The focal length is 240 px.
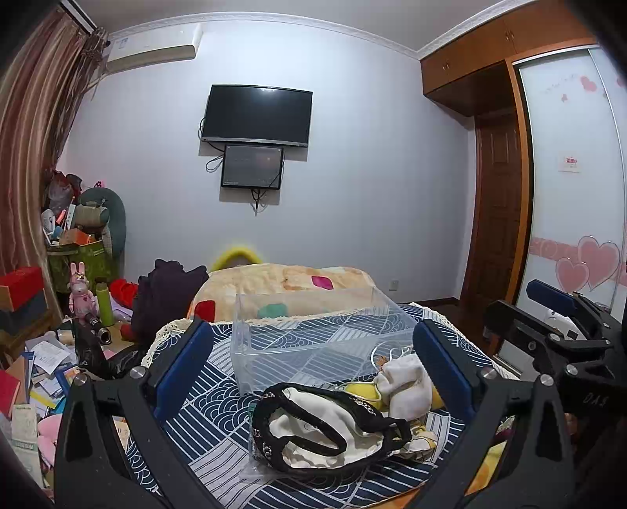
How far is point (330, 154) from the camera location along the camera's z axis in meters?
1.67

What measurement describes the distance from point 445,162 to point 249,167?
1.78 meters

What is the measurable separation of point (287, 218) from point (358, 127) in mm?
912

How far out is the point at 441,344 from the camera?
0.09 m

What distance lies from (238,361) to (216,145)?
159.7 centimetres

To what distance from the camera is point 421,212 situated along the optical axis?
197.0cm

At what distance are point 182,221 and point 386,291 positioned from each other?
1753 mm

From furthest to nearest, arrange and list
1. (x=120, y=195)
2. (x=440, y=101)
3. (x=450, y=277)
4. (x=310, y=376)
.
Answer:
1. (x=450, y=277)
2. (x=440, y=101)
3. (x=120, y=195)
4. (x=310, y=376)

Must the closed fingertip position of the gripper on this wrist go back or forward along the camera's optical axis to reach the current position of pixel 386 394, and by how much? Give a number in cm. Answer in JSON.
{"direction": "forward", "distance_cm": 9.2}

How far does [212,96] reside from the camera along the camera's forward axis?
4.279 feet

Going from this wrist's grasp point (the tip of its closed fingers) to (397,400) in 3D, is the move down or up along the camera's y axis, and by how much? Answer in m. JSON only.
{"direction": "down", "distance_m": 0.121}

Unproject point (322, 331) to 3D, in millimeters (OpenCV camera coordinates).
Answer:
(16, 144, 426)

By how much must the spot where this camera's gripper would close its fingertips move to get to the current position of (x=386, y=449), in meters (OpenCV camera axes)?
(0.064, 0.136, 0.021)

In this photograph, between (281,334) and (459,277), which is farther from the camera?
(459,277)

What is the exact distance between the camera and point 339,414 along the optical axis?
0.19 metres

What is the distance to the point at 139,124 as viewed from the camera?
4.064 ft

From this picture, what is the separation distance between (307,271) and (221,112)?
1247mm

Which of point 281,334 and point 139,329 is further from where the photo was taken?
point 139,329

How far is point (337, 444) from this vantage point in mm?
165

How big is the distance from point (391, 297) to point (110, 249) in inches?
89.81

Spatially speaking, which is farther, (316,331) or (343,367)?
(316,331)

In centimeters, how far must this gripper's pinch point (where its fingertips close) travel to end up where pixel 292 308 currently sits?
30.5

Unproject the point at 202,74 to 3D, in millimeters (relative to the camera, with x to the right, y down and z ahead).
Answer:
(-831, -1339, 1284)

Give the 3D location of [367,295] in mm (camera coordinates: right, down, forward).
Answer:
(105, 82, 458)

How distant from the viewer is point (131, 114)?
3.910ft

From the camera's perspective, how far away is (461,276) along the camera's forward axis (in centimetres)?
221.2

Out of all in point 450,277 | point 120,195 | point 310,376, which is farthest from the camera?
point 450,277
